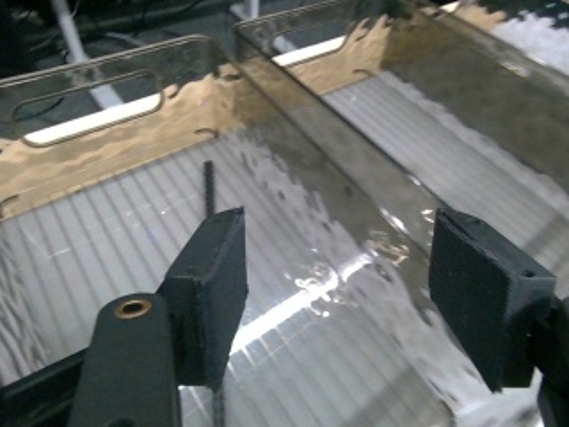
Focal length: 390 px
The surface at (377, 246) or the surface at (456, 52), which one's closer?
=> The surface at (377, 246).
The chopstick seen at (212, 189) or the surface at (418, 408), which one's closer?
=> The surface at (418, 408).
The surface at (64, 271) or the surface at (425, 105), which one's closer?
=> The surface at (64, 271).
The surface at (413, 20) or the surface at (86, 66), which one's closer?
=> The surface at (86, 66).
